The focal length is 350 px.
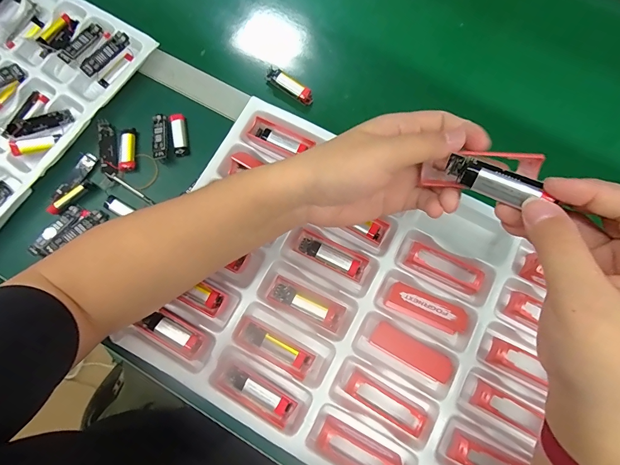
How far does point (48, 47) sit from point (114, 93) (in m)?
0.119

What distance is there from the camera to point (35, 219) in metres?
0.446

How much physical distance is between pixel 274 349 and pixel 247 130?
0.250m

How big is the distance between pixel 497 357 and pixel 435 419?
0.281ft

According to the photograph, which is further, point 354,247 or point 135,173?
point 135,173

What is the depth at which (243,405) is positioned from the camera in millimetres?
339

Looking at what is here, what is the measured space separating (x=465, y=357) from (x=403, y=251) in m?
0.123

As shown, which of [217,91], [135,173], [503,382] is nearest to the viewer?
[503,382]

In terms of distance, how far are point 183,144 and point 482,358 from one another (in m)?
0.415

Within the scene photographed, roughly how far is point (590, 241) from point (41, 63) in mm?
620

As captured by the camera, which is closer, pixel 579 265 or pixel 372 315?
pixel 579 265

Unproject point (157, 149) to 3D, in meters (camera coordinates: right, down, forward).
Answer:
(-0.182, -0.100, 0.417)

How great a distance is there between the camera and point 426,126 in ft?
0.841

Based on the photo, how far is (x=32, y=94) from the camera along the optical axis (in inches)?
17.23

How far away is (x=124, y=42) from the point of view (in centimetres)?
44.1

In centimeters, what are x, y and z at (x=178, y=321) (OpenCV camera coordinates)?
(-13.8, 9.4, 36.7)

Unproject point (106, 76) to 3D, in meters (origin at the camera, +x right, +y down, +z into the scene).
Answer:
(-0.264, -0.203, 0.453)

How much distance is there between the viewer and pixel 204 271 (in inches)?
12.38

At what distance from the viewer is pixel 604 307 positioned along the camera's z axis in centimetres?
17.6

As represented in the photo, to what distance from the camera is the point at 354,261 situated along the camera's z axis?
0.375 m

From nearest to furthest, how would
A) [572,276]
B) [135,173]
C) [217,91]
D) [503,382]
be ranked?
[572,276]
[503,382]
[135,173]
[217,91]

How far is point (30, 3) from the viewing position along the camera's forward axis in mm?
484
